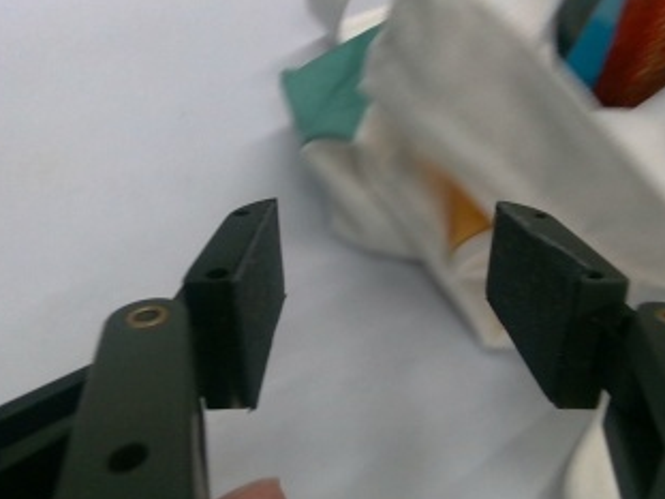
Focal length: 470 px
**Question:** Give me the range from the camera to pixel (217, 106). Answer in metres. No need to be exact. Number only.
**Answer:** 0.21

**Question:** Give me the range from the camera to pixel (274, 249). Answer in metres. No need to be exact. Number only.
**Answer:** 0.11

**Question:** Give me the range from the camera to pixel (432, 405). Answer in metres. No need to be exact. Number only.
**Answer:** 0.15

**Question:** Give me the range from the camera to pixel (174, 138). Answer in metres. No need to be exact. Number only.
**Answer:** 0.20

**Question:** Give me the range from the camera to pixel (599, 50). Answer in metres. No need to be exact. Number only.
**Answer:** 0.16

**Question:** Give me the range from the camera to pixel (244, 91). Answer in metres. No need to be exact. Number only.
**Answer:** 0.22

